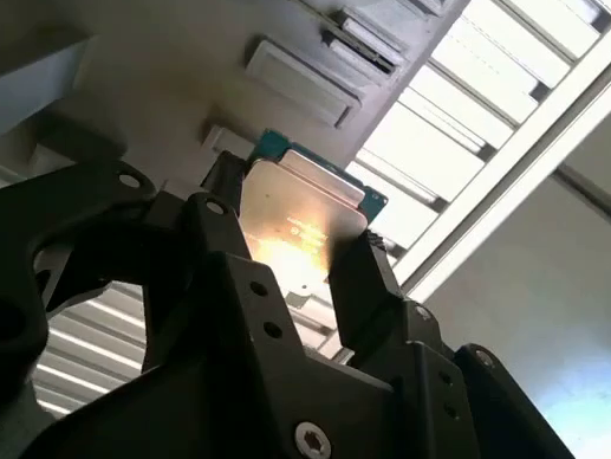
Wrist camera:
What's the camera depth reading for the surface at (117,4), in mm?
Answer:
211
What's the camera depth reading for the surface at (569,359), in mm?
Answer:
1554
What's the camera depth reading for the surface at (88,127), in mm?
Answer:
239
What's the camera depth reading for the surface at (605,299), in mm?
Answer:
1428
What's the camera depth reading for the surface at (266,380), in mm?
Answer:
67
